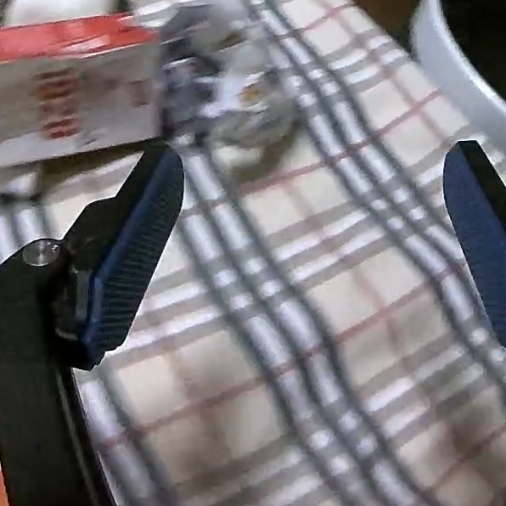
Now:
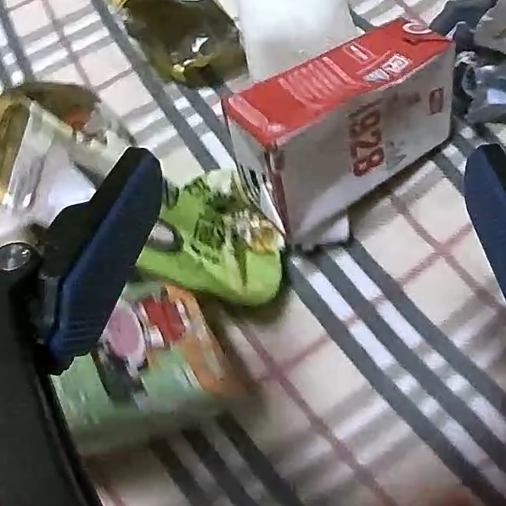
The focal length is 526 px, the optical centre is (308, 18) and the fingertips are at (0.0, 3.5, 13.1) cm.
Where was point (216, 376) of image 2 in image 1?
out of view
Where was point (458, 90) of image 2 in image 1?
[164, 89]
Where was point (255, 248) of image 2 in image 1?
out of view
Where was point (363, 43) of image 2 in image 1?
[86, 22]
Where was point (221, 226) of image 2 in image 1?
out of view
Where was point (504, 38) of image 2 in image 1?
[220, 51]
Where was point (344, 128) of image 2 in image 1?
[30, 85]
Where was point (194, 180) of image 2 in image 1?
out of view
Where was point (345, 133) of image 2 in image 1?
[33, 91]
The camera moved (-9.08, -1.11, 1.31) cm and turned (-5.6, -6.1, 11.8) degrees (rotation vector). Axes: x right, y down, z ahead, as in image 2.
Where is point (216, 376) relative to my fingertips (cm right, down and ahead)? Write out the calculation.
Same point in image 1: out of view, so can't triangulate
Depth ≈ 13.3 cm
Right of the camera ≈ -2.9 cm
Down from the camera ≈ 11.1 cm
Offset = (right, down, depth) − fingertips = (-2.9, 11.1, 13.3) − (0.0, 3.5, 13.1) = (-2.9, 7.6, 0.2) cm
Between the fingers? no
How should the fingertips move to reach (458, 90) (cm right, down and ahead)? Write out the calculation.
Same point in image 1: (164, 89)
Lens distortion: small
With the camera's turn undone = (164, 89) rotated by (5.6, 6.1, -11.8) degrees = (235, 58)
Parallax in x = 235 − 458 = -223 px
Pixels from centre = 235 − 308 = -73 px
Depth = (focal length × move right − pixels from centre × move ahead) / parallax = (526 × (-9.08) − (-73) × 1.31) / (-223) = (-4776.08 − (-95.63)) / (-223) = -4680.45 / (-223) = 21.0 cm
Right of the camera ≈ 6.2 cm
Down from the camera ≈ 3.0 cm
Offset = (right, down, depth) − fingertips = (6.2, 3.0, 21.0) − (0.0, 3.5, 13.1) = (6.2, -0.5, 7.9) cm
Between the fingers? no
